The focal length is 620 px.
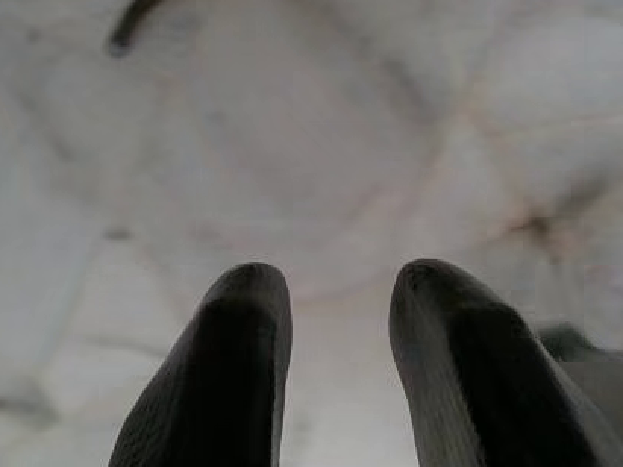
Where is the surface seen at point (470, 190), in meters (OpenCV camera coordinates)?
(0.165, -0.045, 0.643)

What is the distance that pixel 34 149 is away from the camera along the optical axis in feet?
2.67

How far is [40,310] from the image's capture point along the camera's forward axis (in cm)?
79.2

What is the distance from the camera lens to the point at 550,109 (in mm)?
629

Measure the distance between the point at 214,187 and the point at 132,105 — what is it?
16.5 cm

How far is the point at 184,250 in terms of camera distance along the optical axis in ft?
2.45

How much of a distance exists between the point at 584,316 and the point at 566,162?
15.4cm

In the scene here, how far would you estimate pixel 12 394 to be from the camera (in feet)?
2.59

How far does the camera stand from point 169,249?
2.475ft

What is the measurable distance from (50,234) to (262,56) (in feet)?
1.18

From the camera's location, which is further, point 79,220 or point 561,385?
point 79,220

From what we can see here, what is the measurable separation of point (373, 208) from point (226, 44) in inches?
11.83

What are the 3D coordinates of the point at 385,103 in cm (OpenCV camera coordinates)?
(8.1, -14.3, 68.1)

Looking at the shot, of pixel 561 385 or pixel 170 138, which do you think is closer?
pixel 561 385

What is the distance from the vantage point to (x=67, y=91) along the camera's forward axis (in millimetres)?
810

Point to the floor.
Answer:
[264,105]

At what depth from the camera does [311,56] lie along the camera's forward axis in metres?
0.74
